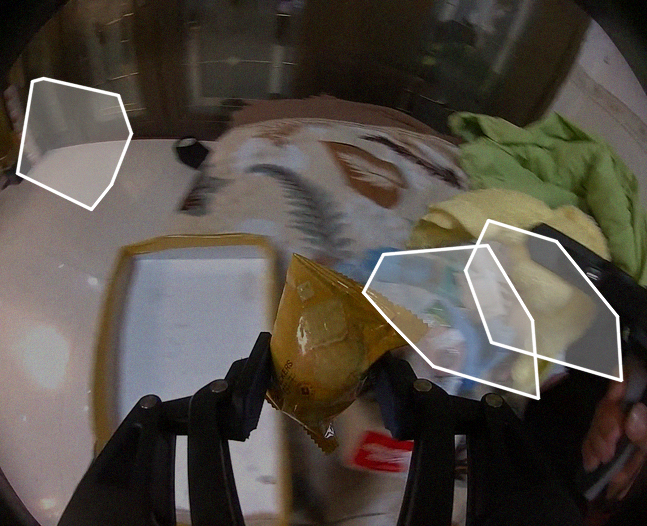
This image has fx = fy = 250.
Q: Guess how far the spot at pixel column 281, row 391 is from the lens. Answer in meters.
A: 0.095 m.
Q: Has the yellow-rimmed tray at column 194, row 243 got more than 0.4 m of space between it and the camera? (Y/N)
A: N.
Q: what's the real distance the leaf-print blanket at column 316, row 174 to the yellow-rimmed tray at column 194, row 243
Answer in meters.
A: 0.203 m.
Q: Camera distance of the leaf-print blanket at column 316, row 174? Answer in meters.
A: 0.347 m.
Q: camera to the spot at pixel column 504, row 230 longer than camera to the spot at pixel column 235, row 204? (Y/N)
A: N.
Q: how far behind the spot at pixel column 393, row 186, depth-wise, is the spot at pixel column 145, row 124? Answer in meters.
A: 0.540 m.
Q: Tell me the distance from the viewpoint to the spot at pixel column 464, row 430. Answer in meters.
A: 0.061 m.
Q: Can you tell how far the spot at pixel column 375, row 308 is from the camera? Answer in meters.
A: 0.097 m.
